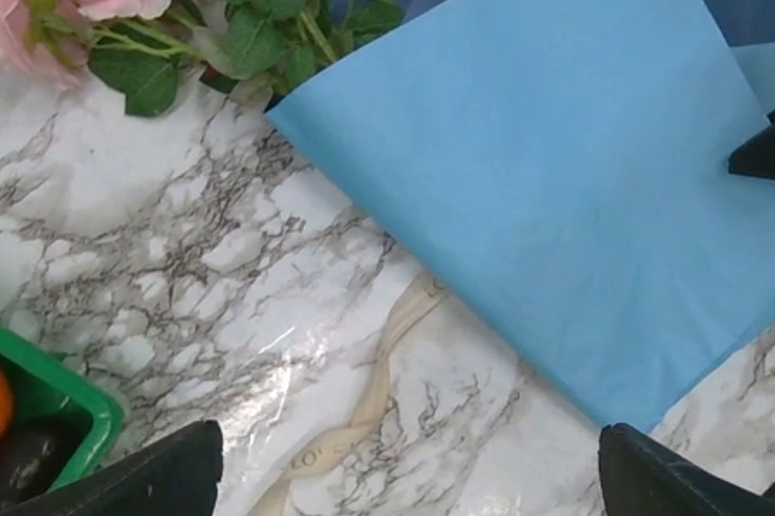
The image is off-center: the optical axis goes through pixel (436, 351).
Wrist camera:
> Tell me the coordinates of the big green leaf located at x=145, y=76 in the camera's frame of reference, where the axes are x right, y down, z forward, in millimeters.
(-180, -171, 417)
